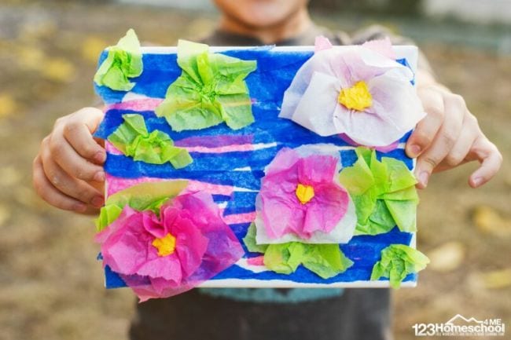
camera depth of the lime green tissue paper at <207, 90> (centimetres):
87.4
range point <247, 193> to the pink tissue paper flower at <354, 93> (centimetres):
12.2
sensor-to-point <138, 172> distance (centimetres):
88.6
range to the pink tissue paper flower at <354, 93> (centimetres):
86.5
point <247, 193> depth estimate (centimetres):
89.1
real distance the lime green tissue paper at <207, 90> to the canvas artwork at <257, 166> (centimetres):
7.5
viewer distance to the canvas artwork (centimetres):
88.7
